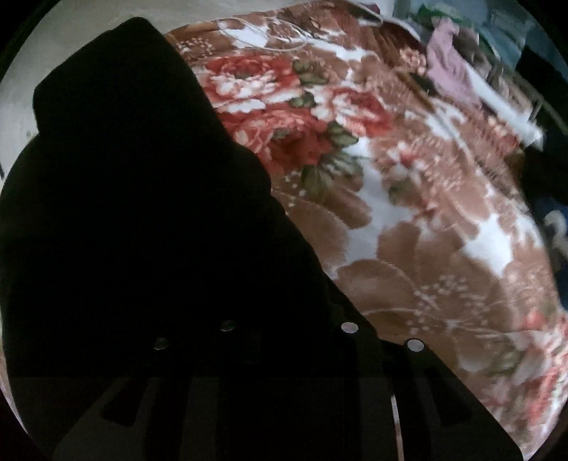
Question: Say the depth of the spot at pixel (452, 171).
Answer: It's about 23.3 cm away.

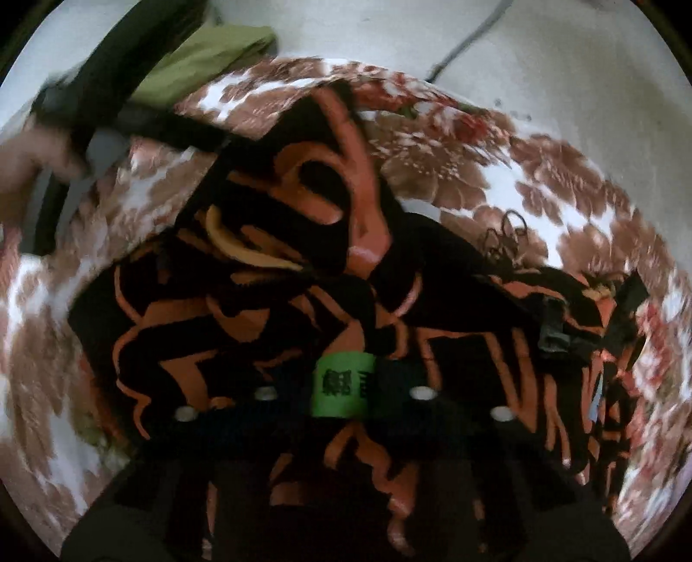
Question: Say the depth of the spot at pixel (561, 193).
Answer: It's about 30.3 cm away.

